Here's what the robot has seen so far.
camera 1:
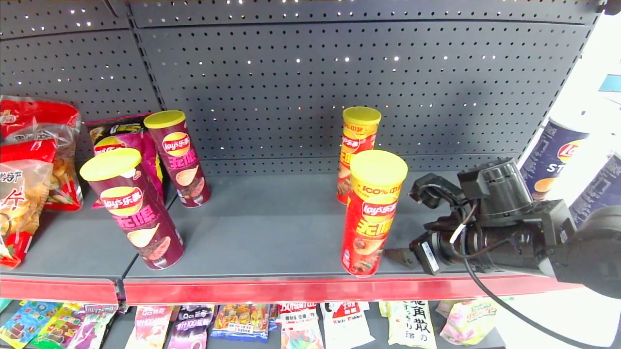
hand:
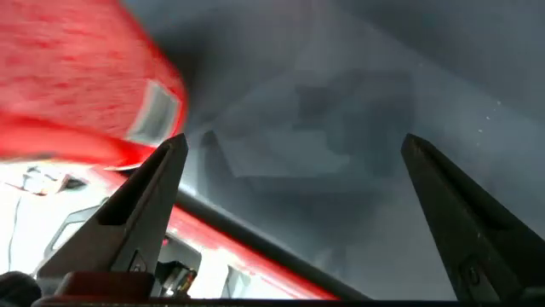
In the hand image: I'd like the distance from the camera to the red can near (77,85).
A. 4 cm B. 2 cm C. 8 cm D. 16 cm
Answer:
C
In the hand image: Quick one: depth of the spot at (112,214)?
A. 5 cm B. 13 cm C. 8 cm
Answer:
C
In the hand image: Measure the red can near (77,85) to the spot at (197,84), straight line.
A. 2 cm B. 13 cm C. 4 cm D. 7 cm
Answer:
D
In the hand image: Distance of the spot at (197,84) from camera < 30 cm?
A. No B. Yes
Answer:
B
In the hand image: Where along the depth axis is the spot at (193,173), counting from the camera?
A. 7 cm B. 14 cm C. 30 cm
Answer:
B
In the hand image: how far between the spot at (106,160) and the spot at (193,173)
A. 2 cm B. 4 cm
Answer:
B
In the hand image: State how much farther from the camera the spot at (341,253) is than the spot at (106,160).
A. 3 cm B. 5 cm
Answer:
A
